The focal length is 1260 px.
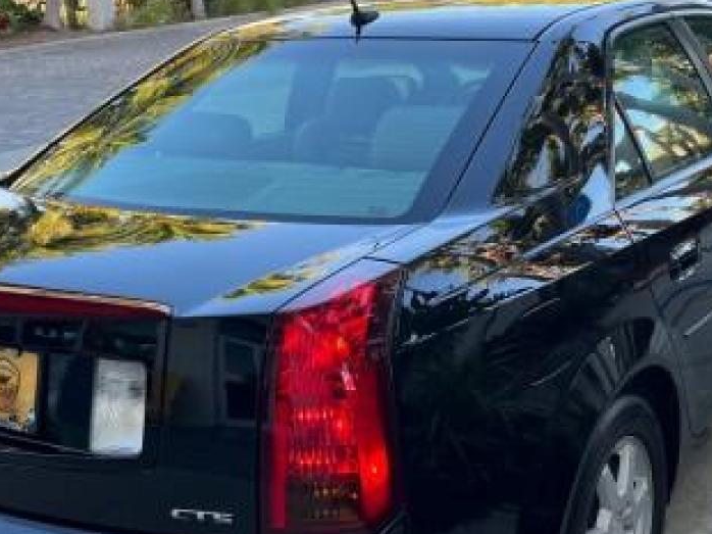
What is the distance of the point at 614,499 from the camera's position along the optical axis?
3.06 metres

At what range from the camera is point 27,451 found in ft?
8.16

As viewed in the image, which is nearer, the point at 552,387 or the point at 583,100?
the point at 552,387

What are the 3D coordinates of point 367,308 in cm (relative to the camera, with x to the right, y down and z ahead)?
(2, 8, 235)

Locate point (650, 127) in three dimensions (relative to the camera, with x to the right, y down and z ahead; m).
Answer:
(0.84, -0.40, 3.60)

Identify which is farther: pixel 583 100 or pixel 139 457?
pixel 583 100

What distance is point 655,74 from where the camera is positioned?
12.4 feet

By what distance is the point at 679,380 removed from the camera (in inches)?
132

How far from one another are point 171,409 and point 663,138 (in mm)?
1908

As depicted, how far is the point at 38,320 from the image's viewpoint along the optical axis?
243cm

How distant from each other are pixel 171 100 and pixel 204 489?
1.72 m

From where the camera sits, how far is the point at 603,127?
3317 mm

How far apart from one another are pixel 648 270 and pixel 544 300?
54 cm

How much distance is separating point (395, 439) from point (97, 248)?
0.81 meters

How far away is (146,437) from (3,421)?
1.18 feet

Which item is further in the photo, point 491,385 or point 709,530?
point 709,530

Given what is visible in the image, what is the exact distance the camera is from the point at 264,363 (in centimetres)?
228

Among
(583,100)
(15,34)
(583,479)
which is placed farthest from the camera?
(15,34)

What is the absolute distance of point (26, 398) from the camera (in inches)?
97.8

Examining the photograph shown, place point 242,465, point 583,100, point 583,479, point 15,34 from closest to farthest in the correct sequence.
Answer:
1. point 242,465
2. point 583,479
3. point 583,100
4. point 15,34

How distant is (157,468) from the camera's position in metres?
2.35

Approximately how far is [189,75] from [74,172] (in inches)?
23.1

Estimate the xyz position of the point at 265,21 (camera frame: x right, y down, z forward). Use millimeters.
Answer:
(-308, -834, 4290)
